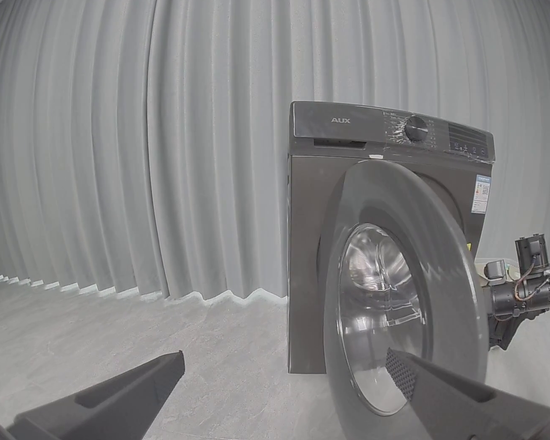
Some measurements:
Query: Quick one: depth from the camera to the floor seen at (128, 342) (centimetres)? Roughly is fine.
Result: 77 centimetres
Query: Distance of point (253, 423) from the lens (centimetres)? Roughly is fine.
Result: 47 centimetres
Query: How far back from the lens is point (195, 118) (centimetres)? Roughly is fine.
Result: 95 centimetres
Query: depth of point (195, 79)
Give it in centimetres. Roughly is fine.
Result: 90 centimetres
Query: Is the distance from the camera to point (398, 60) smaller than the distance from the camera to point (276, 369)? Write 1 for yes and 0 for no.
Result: 0
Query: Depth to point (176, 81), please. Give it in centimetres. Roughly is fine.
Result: 91 centimetres
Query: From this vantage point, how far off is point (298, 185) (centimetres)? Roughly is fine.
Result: 50 centimetres
